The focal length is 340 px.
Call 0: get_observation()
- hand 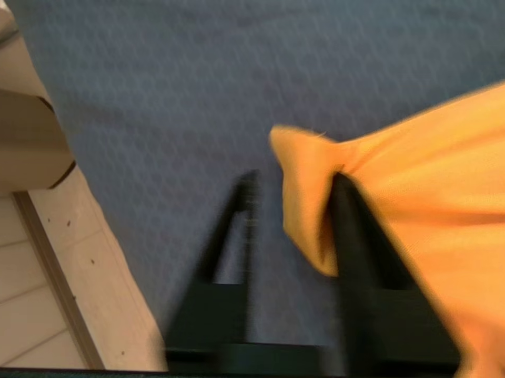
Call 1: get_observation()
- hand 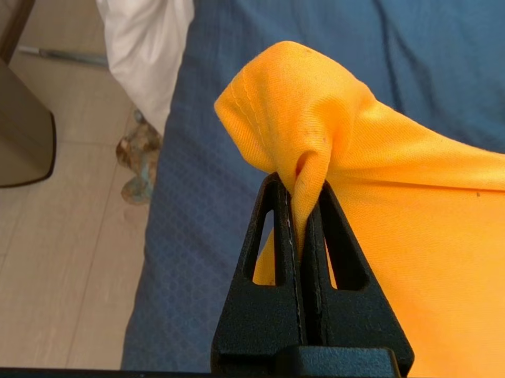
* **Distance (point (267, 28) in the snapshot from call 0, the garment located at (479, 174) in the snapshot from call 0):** 0.100 metres
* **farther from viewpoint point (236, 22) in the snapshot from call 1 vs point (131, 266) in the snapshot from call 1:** point (131, 266) in the snapshot from call 1
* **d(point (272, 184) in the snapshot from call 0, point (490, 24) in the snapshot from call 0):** 0.098 metres
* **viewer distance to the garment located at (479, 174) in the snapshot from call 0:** 0.122 metres
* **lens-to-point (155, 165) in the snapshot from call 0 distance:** 0.165 metres
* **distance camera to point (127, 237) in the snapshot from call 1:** 0.900 metres
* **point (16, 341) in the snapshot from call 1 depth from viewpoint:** 0.810 metres
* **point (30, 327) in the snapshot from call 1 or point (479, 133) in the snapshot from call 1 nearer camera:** point (479, 133) in the snapshot from call 1
